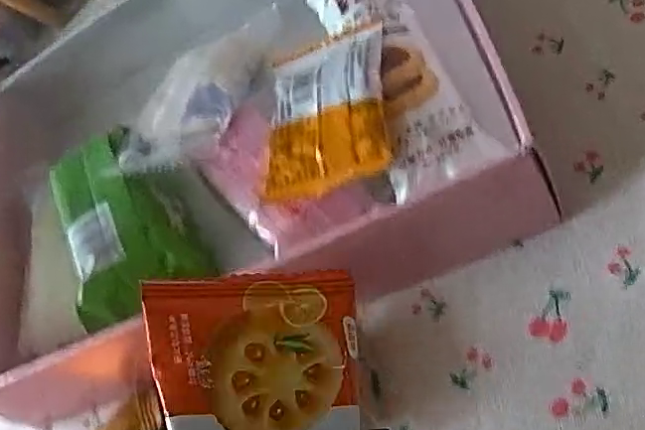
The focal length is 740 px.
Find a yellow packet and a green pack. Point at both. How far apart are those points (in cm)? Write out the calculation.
Yellow packet: pixel (327, 133), depth ≈ 25.4 cm
Green pack: pixel (128, 227), depth ≈ 27.8 cm
Gap across the image ≈ 8.0 cm
Depth gap = 27.8 − 25.4 = 2.4 cm
Straight-line distance = √(gap across the image² + depth gap²) = √(8.0² + 2.4²) = 8.4 cm
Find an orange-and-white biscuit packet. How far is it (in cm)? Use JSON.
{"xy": [255, 358], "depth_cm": 13.2}
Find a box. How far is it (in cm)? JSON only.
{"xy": [89, 84], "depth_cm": 40.2}
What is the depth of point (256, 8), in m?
0.371
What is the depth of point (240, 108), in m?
0.299
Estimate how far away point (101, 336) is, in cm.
26.2
